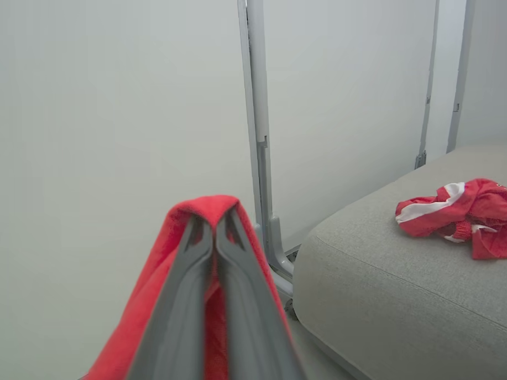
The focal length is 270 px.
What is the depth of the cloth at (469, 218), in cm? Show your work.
Actual size ≈ 10.9 cm
Edges: (461, 242), (484, 178)
Size in the image = √((484 - 461)² + (242 - 178)²) = 68 px
Depth = focal length · actual size / size in the image = 270 · 10.9 / 68 = 43.3 cm
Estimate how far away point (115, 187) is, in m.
0.565
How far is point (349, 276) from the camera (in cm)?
48.7
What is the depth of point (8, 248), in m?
0.479
